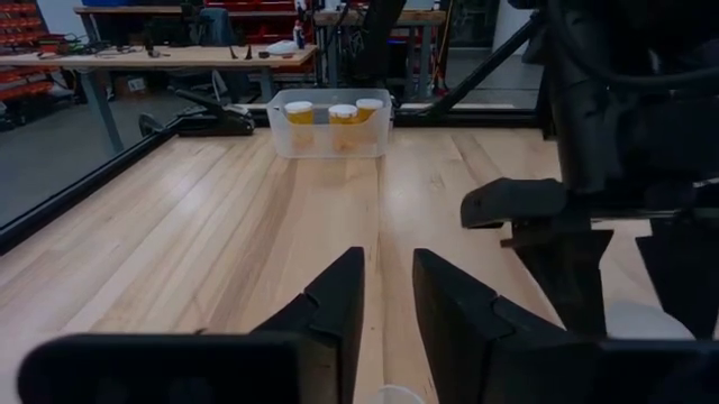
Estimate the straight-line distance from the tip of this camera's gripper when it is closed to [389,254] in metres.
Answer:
0.266

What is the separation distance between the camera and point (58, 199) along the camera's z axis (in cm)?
44.7

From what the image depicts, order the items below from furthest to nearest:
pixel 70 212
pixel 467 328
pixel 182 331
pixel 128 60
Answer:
1. pixel 128 60
2. pixel 70 212
3. pixel 182 331
4. pixel 467 328

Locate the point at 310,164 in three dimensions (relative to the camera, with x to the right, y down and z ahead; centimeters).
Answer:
(-8.1, -6.5, 57.3)

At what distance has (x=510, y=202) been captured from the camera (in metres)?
0.184

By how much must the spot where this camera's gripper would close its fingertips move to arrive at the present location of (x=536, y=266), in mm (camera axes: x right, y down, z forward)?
(88, 15, 95)

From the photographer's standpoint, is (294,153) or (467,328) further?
(294,153)

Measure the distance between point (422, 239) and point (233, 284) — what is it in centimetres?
19.8

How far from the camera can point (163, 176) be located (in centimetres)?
53.8

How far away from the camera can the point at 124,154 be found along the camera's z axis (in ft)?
1.890

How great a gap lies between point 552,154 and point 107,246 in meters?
0.646

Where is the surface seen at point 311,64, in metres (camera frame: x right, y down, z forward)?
(-0.317, -0.892, 2.289)

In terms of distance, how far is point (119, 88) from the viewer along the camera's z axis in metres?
3.540

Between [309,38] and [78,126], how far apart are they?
2.655 m

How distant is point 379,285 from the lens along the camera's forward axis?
1.086 ft

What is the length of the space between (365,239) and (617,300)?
0.237 m

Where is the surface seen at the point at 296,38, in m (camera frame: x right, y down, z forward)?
(-0.407, -1.030, 2.230)

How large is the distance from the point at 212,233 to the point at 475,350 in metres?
0.389

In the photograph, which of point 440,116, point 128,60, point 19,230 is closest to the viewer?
point 19,230

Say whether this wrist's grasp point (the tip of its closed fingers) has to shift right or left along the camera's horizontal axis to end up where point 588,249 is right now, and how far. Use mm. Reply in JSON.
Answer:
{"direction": "right", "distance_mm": 109}

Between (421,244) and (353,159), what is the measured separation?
24.7 cm

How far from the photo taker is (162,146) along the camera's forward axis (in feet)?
2.131

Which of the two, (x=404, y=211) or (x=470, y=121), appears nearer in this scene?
(x=404, y=211)

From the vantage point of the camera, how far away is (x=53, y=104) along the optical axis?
11.789ft

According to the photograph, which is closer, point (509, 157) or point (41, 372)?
point (41, 372)

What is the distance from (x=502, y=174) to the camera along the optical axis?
541mm

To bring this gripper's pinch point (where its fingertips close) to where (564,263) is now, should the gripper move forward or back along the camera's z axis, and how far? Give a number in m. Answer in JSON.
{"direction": "forward", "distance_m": 0.082}
